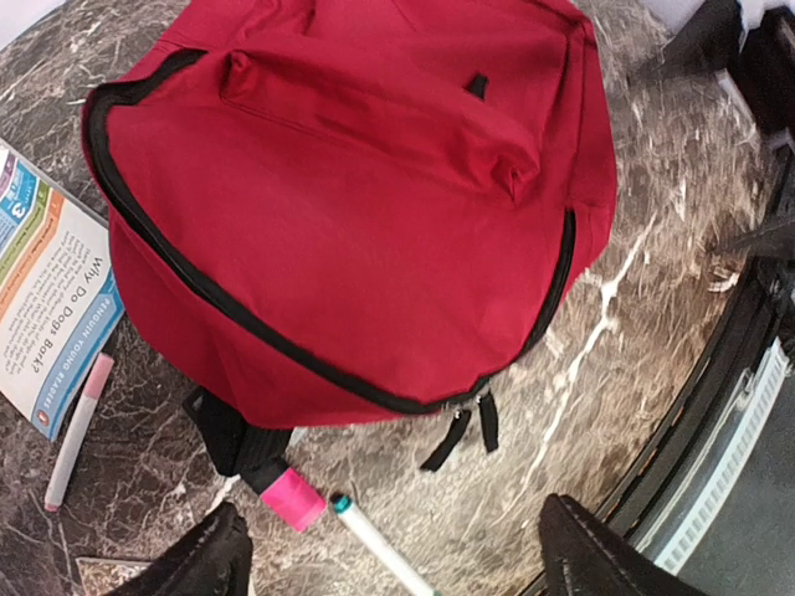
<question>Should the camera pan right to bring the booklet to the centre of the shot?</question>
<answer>no</answer>
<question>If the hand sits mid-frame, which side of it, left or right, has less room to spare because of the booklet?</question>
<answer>left</answer>
